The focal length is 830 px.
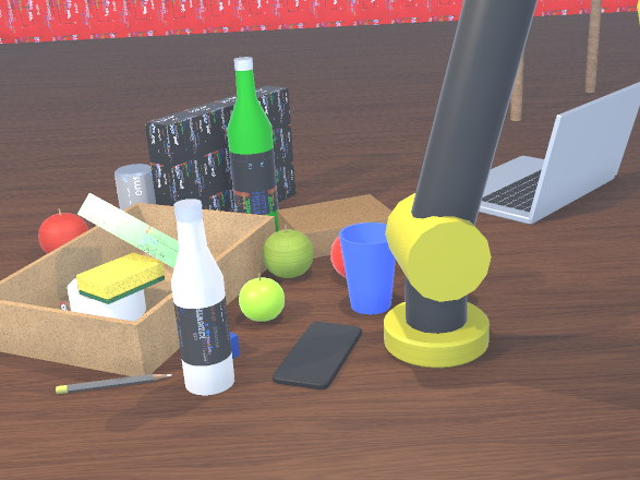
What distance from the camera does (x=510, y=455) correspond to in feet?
2.769

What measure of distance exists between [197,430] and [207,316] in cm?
12.7

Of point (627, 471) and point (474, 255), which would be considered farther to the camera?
point (474, 255)

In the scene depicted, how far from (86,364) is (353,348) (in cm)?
34.1

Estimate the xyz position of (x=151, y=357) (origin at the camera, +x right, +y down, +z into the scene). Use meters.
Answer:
(-0.210, 0.146, 1.033)

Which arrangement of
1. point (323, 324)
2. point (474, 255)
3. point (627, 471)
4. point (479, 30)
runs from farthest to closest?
point (323, 324) → point (474, 255) → point (479, 30) → point (627, 471)

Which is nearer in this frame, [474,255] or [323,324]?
[474,255]

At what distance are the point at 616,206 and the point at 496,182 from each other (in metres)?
0.233

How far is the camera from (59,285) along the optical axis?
4.081 feet

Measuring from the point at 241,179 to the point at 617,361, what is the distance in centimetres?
68.8

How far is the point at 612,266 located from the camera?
1249mm

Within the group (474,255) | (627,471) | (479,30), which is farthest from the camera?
(474,255)

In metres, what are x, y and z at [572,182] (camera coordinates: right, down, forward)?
(0.454, -0.103, 1.476)

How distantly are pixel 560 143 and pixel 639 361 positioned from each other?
47.9 centimetres

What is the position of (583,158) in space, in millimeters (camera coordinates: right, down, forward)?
(469, -145, 1464)

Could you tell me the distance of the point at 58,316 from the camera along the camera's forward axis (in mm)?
1045

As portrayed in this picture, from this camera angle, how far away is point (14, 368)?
107.1cm

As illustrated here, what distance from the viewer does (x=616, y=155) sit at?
1.574m

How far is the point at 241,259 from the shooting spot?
4.037ft

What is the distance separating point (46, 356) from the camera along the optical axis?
3.547 ft

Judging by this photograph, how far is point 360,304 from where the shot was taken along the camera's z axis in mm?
1148

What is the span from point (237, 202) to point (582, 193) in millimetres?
643
